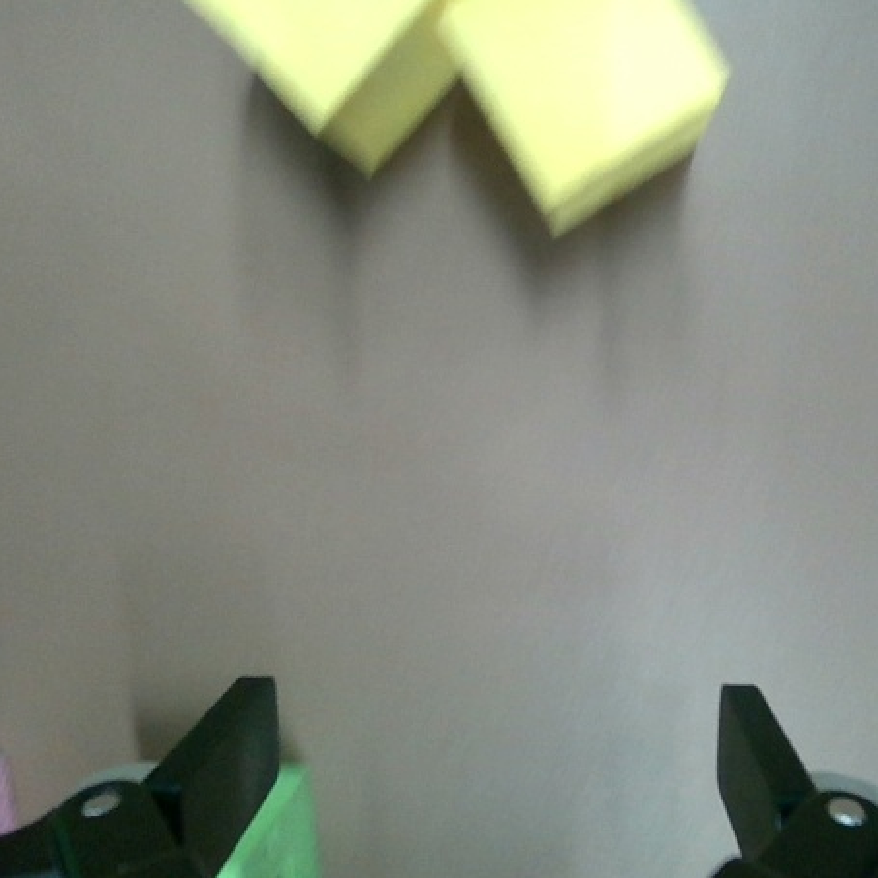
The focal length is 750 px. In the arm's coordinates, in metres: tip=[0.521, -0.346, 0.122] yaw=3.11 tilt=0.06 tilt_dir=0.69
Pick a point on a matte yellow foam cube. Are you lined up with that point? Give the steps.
Matte yellow foam cube: at (340, 37)
Spot straight below the gripper: (536, 555)
Error right in the image ~ -0.048 m
Error up in the image ~ 0.170 m
Image right, in the arm's axes = (cos(yaw), sin(yaw)) = (cos(3.11), sin(3.11)) = (-1.000, 0.032)
Image up, in the arm's axes = (-sin(yaw), cos(yaw)) = (-0.032, -1.000)
Move = error right * image right + error up * image up = -0.048 * (-1.000, 0.032) + 0.170 * (-0.032, -1.000) = (0.043, -0.172) m
Goal = tip + move = (0.521, -0.346) + (0.043, -0.172) = (0.564, -0.518) m
Distance to move = sqrt(0.043**2 + (-0.172)**2) = 0.177 m
Lined up (within 0.02 m)? 0.177 >= 0.02, so no
